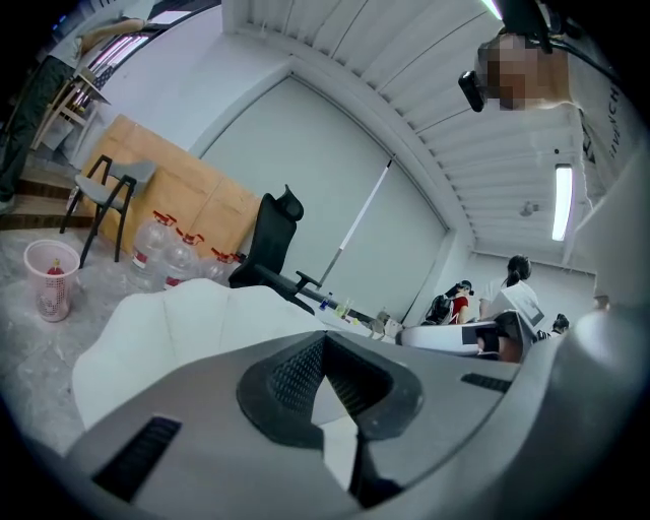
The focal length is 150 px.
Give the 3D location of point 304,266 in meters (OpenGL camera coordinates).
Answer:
(-0.191, -0.071, -1.489)

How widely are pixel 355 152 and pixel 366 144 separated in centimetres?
21.1

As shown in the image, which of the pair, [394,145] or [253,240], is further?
[394,145]

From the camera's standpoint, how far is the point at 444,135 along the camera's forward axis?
123.3cm

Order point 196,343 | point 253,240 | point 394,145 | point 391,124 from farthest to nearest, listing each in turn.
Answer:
point 394,145, point 391,124, point 253,240, point 196,343

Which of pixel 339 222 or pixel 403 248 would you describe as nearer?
pixel 339 222

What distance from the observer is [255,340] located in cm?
45.4

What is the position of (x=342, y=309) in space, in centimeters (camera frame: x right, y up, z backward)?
(20.4, -53.5, -159.1)

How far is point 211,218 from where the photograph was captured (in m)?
0.954

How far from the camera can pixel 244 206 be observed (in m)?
1.031

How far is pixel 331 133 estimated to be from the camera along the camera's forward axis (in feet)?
4.554

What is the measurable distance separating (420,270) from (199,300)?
8.405ft

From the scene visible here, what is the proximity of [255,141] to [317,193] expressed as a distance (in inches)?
30.82

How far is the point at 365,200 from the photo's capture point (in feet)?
5.351

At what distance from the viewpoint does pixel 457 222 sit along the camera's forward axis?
203.8 centimetres

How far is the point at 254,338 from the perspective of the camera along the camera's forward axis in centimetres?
45.5

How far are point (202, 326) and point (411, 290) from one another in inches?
96.73
